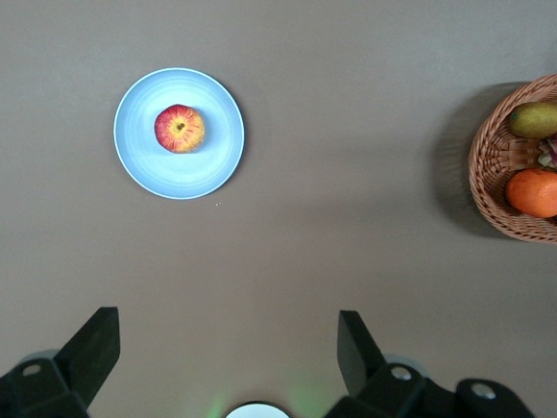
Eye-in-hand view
**Can you estimate how wide the apple actually is?**
That'd be about 6.9 cm.

**Quick check: width of the plate seen at (180, 177)?**
Looks like 19.7 cm.

**How far does the camera sit from the yellow-green fruit seen at (532, 119)?**
I'd estimate 51.6 cm.

**From where this photo was taken, how far away is the plate seen at (180, 177)?**
About 59.3 cm.

